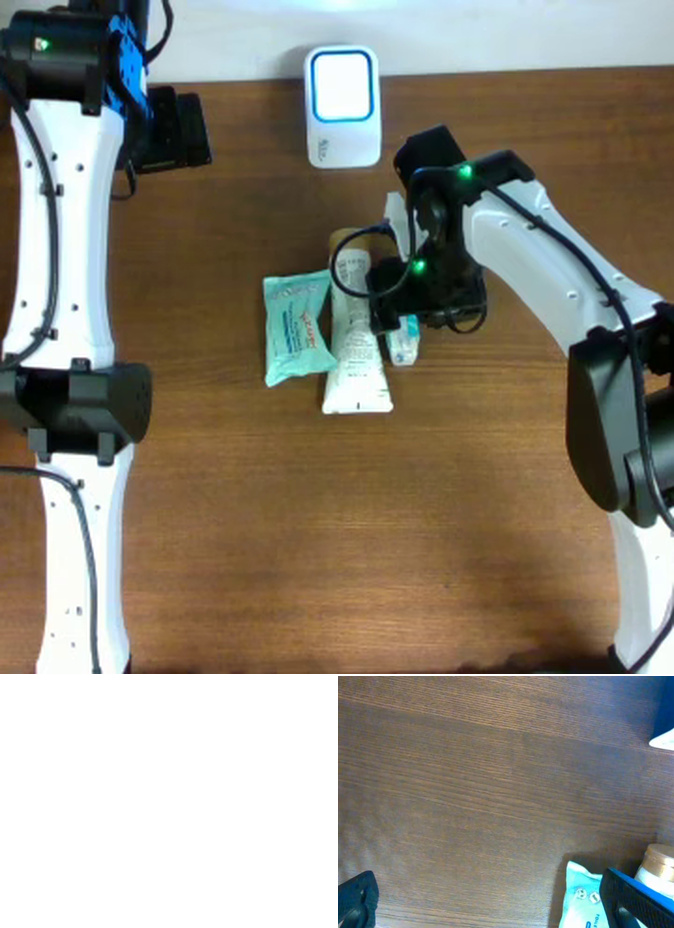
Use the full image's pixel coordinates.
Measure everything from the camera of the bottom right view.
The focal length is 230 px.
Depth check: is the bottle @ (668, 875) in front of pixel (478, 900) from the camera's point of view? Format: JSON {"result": true}
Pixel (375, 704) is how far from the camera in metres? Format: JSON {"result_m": 0.265}
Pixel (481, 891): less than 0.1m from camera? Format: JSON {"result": false}
